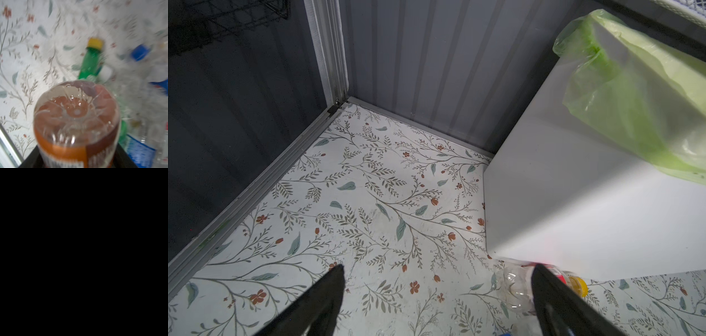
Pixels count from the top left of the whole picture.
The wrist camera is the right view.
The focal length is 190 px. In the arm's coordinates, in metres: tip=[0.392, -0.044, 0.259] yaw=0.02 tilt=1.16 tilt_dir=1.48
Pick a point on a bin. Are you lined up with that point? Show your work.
Bin: at (575, 203)
Going straight down, the gripper lands at: (394, 314)
Error right in the picture ~ 0.158 m
Error up in the picture ~ 0.074 m
Picture right, in the arm's axes = (cos(yaw), sin(yaw)) = (cos(0.02), sin(0.02)) = (1.000, 0.020)
Picture up, in the arm's axes = (-sin(yaw), cos(yaw)) = (-0.020, 1.000)
Move = error right * picture right + error up * picture up = 0.158 * (1.000, 0.020) + 0.074 * (-0.020, 1.000) = (0.157, 0.077) m
Target = tip + move = (0.392, -0.044) + (0.157, 0.077) = (0.549, 0.033) m
Length of the move = sqrt(0.157**2 + 0.077**2) = 0.175 m
Lined up (within 0.02 m)? 0.175 >= 0.02, so no
